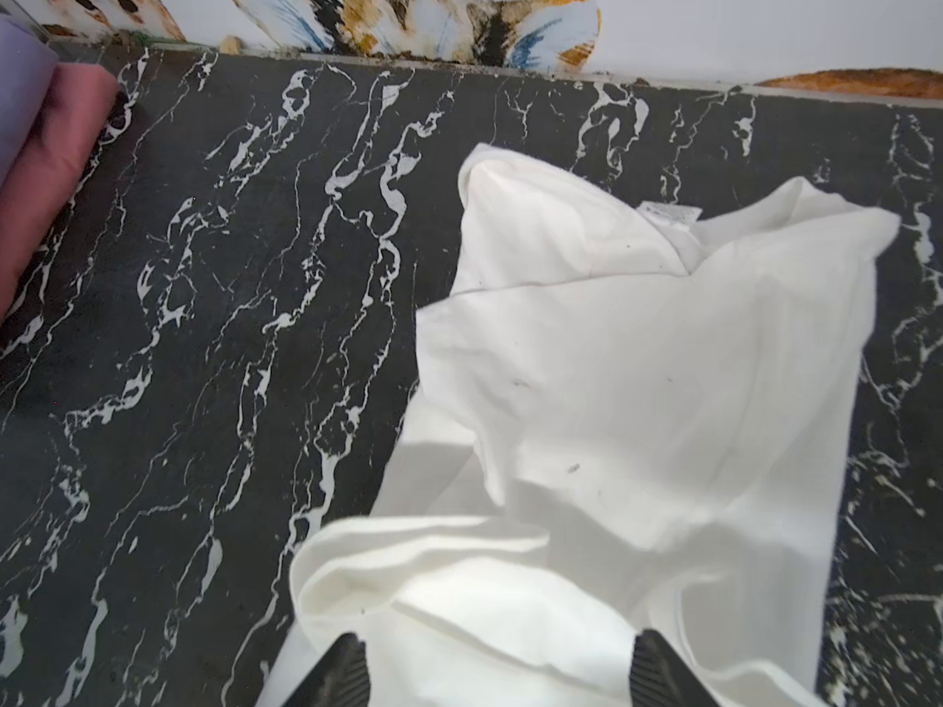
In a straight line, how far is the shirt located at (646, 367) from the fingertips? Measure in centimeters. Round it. 18 centimeters
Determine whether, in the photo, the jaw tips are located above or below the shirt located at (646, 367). below
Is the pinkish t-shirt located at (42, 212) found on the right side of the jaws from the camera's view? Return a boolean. false
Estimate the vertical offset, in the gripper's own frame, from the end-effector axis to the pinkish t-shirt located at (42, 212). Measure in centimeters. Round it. 5 centimeters up
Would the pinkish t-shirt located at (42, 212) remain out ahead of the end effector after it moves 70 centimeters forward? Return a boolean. false
